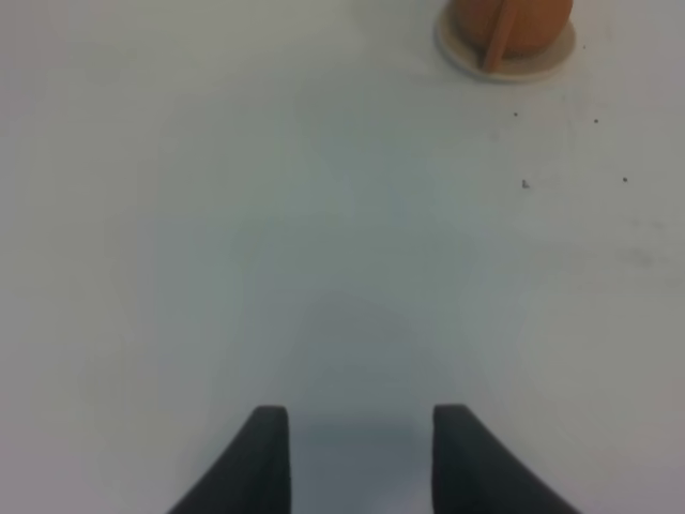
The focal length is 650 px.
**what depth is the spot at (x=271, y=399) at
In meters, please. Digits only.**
0.343

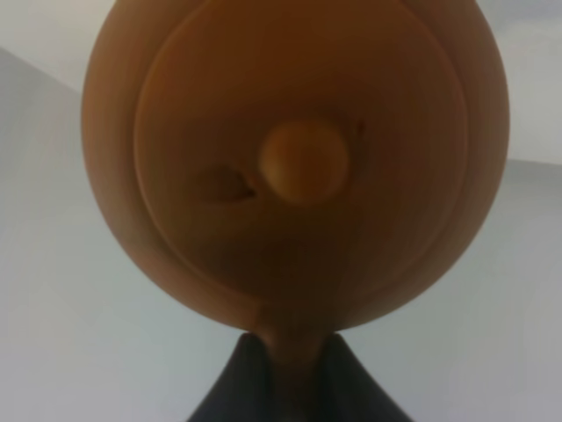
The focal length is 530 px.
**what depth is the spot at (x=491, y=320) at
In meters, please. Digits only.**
0.365

